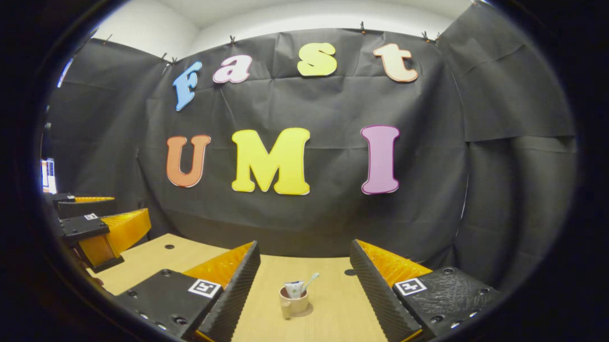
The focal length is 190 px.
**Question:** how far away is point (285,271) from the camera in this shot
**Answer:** 61.3 centimeters.

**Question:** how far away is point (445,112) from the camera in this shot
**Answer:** 63.4 centimeters.

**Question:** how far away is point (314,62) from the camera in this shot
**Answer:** 77.1 centimeters.

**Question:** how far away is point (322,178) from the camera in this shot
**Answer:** 73.4 centimeters.

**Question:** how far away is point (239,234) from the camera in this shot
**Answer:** 74.3 centimeters.

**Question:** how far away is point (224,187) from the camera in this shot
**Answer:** 77.3 centimeters.

